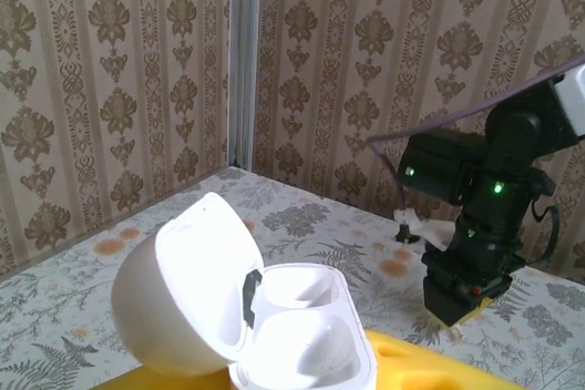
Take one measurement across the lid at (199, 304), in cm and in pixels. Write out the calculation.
True span ~ 2.0 cm
Opposite edges: (154, 242), (239, 358)
Apparent span = sqrt((239 - 154)**2 + (358 - 242)**2) = 144 px
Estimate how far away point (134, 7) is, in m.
0.627
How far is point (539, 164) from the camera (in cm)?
65.8
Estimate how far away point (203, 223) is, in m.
0.079
